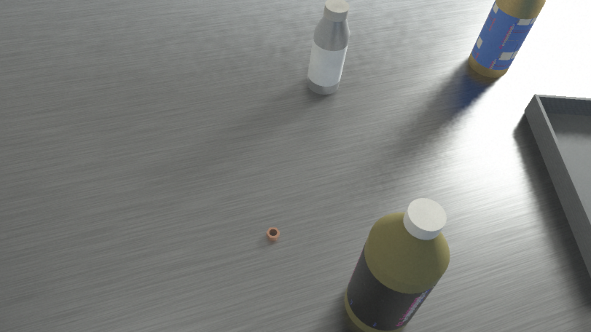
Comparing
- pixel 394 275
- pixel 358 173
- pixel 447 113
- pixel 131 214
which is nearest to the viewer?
pixel 394 275

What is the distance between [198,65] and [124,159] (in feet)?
0.614

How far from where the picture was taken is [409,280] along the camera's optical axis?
399mm

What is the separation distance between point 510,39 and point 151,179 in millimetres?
519

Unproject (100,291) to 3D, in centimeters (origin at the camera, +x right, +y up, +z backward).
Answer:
(-19.1, -12.3, -48.9)

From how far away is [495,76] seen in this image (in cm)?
75.4

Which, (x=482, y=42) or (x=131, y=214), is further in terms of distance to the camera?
(x=482, y=42)

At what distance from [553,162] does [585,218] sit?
9.4 cm

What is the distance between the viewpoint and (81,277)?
0.496 meters

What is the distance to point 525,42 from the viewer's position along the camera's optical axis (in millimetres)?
821

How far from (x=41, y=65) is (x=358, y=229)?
0.475m

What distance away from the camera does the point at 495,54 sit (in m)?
0.725

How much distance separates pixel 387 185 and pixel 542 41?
0.432 metres

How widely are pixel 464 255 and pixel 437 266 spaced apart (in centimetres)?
17.2

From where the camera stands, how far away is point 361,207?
0.583 m

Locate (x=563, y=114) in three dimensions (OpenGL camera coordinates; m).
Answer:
(0.381, 0.073, -0.715)

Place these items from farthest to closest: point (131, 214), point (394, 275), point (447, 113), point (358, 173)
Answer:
1. point (447, 113)
2. point (358, 173)
3. point (131, 214)
4. point (394, 275)

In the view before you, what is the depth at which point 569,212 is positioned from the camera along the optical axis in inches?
23.56

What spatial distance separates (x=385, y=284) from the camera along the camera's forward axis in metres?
0.414

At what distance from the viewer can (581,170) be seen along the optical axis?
0.650 m

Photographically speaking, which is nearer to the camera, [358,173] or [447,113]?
[358,173]

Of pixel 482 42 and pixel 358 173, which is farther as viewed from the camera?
pixel 482 42

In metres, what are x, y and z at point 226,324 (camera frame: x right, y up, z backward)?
(-0.066, -0.152, -0.481)
